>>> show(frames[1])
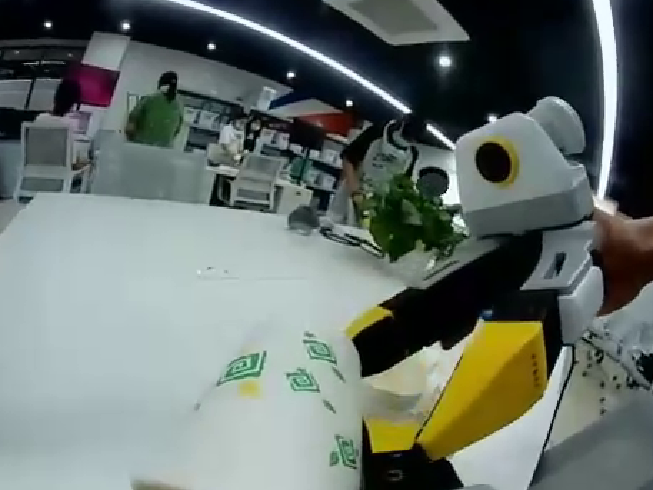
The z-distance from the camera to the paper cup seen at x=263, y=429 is 5.8 centimeters.
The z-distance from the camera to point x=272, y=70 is 503.8 centimeters.
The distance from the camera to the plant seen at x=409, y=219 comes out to 82.4 centimeters.
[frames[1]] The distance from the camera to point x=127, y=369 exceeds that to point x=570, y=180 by 13.7 centimeters.
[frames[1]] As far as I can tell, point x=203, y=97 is 453.1 centimeters from the camera.
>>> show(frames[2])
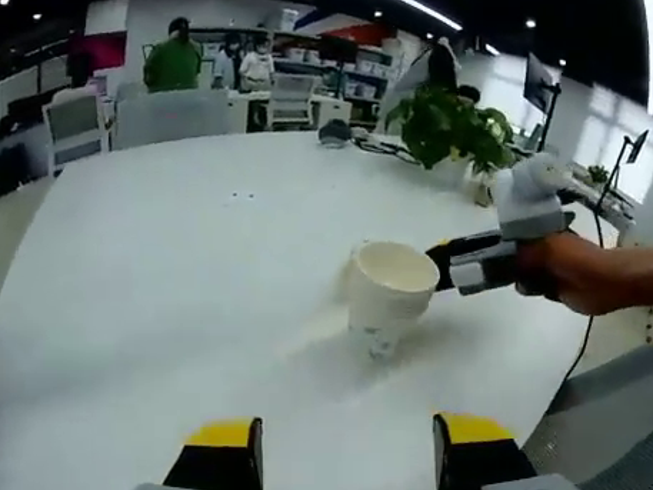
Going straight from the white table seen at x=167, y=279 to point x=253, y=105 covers 301.6 centimeters.
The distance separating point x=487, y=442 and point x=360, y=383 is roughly 21.8 centimeters.
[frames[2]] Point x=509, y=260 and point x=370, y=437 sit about 20.6 centimeters from each other.
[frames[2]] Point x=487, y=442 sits 6.9 centimeters from the camera.
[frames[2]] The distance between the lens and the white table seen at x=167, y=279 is 36.0 centimeters.
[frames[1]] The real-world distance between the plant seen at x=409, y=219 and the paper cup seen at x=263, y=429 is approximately 81.3 centimeters.
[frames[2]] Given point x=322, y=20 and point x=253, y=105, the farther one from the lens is point x=322, y=20.
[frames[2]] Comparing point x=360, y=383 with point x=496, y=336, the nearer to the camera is point x=360, y=383.
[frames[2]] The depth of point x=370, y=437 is 22.2 centimeters.
